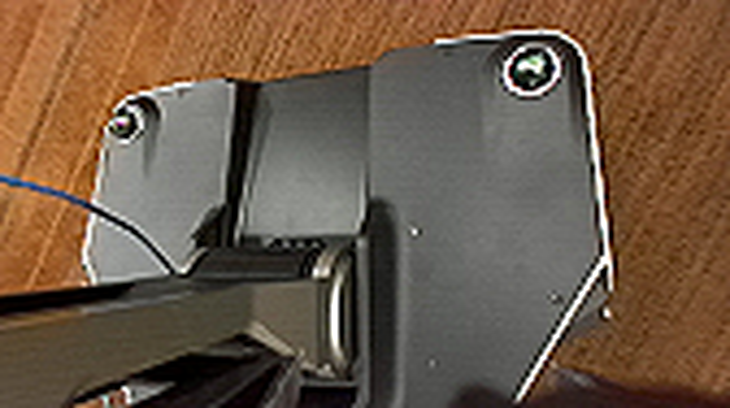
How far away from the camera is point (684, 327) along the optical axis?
57.4cm

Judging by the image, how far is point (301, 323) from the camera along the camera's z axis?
12.58 inches

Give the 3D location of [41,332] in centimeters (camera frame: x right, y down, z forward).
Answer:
(-13.0, 5.2, 15.7)

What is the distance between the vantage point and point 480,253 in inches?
15.38

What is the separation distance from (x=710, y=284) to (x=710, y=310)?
0.038m

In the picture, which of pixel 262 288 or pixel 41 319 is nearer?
pixel 41 319

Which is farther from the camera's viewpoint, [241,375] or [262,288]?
[262,288]

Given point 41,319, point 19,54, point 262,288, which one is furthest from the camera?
point 19,54

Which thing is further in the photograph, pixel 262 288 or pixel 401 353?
pixel 401 353

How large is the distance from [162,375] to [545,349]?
0.319 meters

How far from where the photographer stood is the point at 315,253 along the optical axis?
36.5cm

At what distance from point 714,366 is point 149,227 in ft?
2.684

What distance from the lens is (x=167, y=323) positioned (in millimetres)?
200

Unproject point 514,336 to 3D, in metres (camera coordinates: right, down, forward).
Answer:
(0.142, 0.125, 0.370)

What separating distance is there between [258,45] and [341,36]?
186mm

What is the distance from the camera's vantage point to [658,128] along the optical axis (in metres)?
0.605

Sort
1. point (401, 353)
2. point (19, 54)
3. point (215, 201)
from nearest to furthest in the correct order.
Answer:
point (401, 353) → point (215, 201) → point (19, 54)

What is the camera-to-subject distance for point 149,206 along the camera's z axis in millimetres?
536

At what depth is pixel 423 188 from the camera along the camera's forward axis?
0.417 metres

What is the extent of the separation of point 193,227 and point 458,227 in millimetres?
335

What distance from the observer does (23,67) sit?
1052 mm

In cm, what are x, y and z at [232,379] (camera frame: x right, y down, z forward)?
(-3.6, 4.8, 10.6)

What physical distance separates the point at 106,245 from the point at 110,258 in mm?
21
